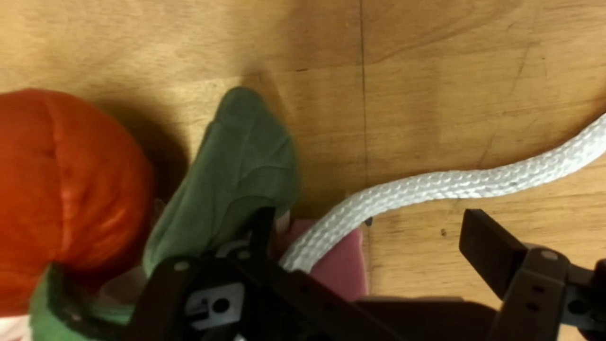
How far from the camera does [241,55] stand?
0.508 ft

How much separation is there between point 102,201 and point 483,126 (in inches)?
6.67

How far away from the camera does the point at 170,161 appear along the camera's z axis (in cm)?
16.8

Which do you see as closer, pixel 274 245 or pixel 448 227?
pixel 274 245

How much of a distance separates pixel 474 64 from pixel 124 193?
0.159 meters

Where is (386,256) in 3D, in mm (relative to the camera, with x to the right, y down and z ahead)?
(45, 47, 193)

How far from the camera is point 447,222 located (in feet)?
0.621

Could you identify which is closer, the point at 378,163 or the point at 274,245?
the point at 274,245

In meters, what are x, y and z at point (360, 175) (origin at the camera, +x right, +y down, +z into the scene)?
(0.028, 0.001, 0.178)

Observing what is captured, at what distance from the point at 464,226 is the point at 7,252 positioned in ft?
0.551

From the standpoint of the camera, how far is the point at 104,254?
0.382ft

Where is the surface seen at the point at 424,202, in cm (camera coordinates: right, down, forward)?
(6.4, 1.6, 18.4)

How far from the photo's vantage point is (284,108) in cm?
16.4

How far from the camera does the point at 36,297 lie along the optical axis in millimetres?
104

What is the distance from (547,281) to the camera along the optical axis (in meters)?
0.094

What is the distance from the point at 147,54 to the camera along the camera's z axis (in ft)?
0.497

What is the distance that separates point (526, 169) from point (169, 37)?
0.181 metres

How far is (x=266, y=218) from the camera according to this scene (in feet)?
0.464

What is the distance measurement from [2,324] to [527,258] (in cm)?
19.7

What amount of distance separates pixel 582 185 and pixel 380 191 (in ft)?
0.368

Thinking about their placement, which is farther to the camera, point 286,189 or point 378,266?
point 378,266

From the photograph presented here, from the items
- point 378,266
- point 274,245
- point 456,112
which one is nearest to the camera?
point 274,245

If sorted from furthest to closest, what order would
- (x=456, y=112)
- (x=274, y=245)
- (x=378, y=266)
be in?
(x=378, y=266) > (x=456, y=112) > (x=274, y=245)
